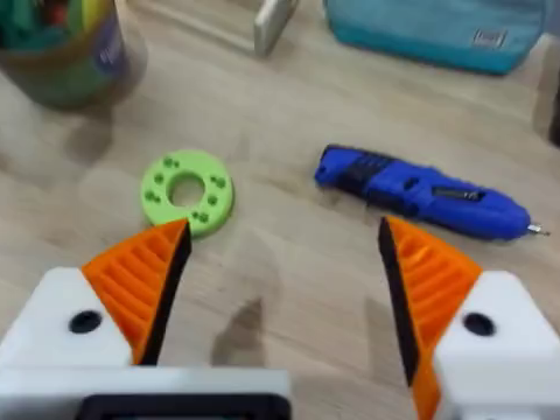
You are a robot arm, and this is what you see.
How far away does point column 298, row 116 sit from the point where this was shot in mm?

466 mm

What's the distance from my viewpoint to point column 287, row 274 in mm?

409 mm

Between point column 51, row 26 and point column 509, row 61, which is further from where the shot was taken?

point column 509, row 61

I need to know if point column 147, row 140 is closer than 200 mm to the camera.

no

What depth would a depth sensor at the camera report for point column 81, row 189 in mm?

428 mm

